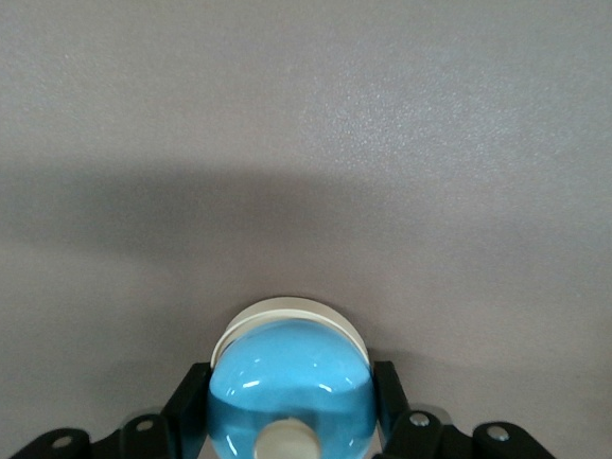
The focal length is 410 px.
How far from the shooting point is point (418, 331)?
0.514ft

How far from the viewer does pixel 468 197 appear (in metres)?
0.15

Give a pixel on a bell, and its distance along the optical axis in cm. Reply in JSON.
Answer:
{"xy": [291, 404], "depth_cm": 11.8}

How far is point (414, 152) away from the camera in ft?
0.48

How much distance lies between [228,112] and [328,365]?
92 millimetres

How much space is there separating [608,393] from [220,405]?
0.495 ft

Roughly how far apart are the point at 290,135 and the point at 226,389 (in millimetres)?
87

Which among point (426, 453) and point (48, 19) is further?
point (48, 19)

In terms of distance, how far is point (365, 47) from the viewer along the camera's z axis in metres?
0.14

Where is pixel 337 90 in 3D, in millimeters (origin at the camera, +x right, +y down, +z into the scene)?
(11, -49, 144)

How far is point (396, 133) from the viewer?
145mm

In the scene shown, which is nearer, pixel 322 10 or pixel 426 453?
pixel 426 453

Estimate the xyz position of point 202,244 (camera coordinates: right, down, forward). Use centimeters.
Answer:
(-3.9, 0.6, 15.4)

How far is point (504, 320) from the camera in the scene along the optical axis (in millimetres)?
155

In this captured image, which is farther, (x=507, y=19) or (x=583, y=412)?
(x=583, y=412)

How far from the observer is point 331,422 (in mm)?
119

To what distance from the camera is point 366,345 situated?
6.23 inches
